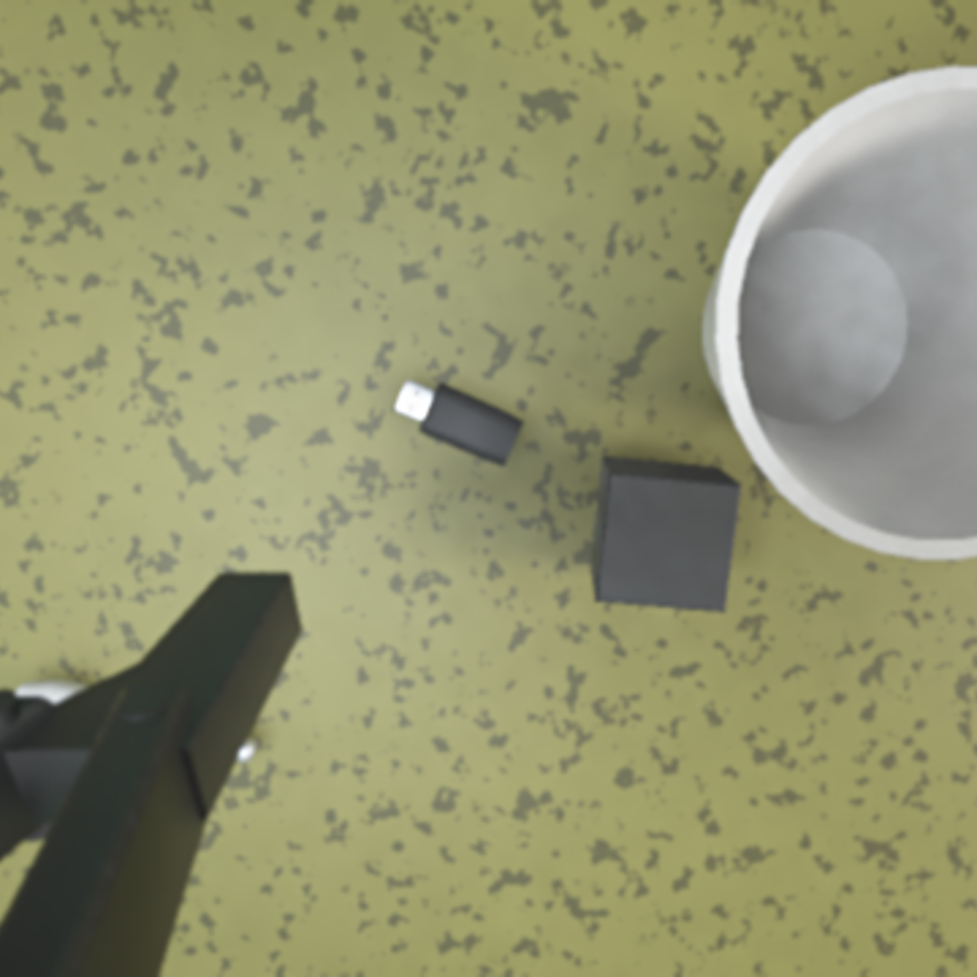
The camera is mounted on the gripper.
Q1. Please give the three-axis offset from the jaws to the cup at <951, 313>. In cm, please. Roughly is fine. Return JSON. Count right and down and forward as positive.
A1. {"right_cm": 7, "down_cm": -1, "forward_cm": 10}

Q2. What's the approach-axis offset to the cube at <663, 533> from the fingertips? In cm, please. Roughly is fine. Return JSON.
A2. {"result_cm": 8}

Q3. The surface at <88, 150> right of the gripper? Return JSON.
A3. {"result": false}

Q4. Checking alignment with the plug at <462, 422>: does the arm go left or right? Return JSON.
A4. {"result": "left"}

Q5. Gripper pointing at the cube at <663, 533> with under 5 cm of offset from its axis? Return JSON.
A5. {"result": true}

